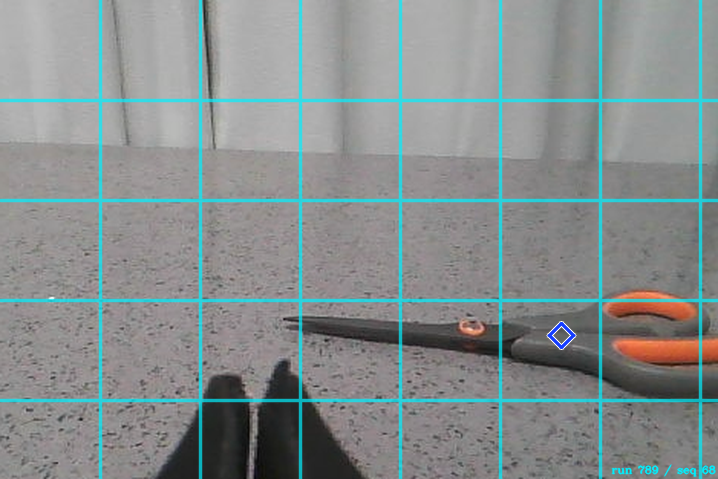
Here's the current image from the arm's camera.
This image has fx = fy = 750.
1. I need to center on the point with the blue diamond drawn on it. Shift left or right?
Right.
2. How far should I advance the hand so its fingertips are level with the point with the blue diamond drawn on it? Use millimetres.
179 millimetres.
